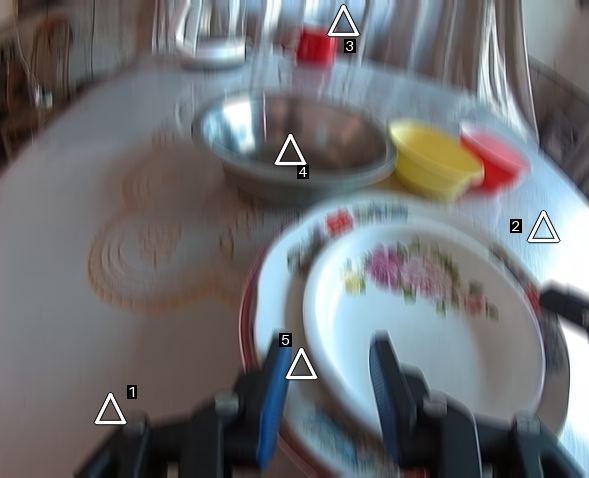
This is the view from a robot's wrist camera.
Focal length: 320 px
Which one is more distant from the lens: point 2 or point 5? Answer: point 2
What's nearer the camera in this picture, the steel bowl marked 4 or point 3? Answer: the steel bowl marked 4
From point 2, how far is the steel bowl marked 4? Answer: 33.8 cm
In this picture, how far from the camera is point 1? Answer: 13.0 cm
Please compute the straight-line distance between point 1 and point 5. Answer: 11.0 cm
